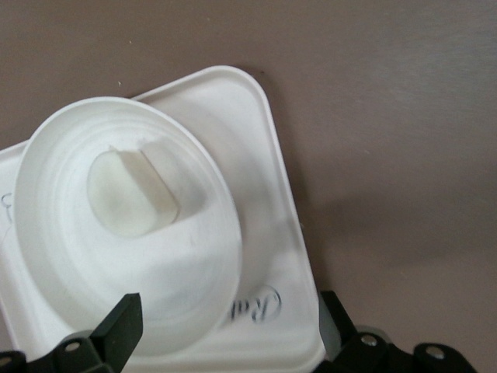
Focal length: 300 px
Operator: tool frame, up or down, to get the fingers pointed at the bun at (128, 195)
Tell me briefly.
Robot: The gripper should go up.
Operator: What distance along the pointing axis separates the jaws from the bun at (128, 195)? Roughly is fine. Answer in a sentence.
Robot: In the pointing direction, the distance still to close between the jaws and the bun at (128, 195) is 7cm.
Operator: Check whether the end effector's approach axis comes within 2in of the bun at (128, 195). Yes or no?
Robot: no
